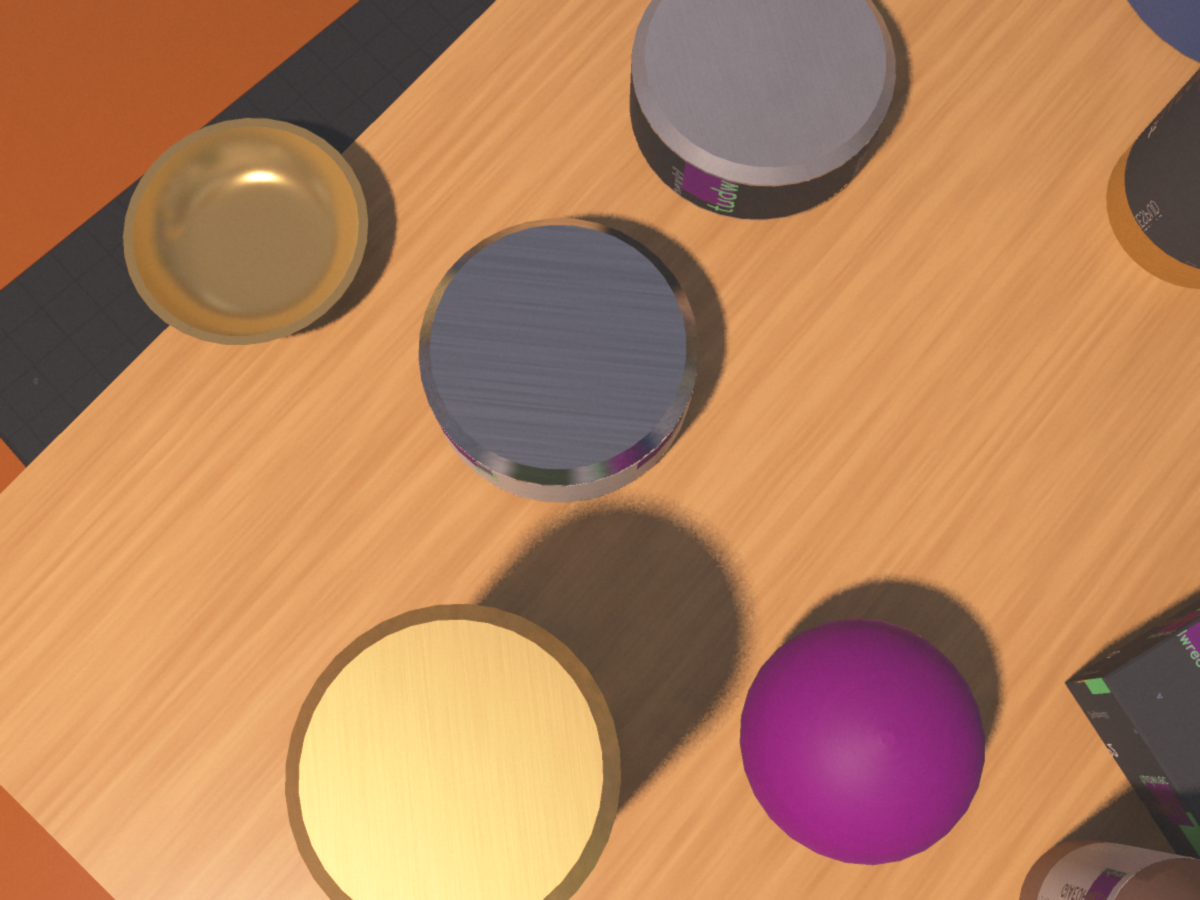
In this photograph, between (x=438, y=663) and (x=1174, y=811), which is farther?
(x=1174, y=811)

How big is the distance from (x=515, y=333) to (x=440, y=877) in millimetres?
166

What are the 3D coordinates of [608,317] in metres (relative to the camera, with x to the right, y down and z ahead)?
(0.003, -0.040, 0.369)

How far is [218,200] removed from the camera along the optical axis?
0.411m

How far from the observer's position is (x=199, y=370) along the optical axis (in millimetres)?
402

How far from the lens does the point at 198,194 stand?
0.409 meters

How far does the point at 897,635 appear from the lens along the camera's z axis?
13.05 inches

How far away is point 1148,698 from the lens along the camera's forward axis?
1.140 ft

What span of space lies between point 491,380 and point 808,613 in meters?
0.123

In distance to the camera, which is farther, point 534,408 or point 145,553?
point 145,553

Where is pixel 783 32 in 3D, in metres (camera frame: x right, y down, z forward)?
(0.059, -0.134, 0.392)

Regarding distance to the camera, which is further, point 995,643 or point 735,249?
point 735,249

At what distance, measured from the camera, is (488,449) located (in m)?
0.360

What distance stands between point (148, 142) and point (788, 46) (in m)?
0.963

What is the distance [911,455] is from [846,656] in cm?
9.6

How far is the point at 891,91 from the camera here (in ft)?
1.282

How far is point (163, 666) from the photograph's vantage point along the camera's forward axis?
1.244 ft
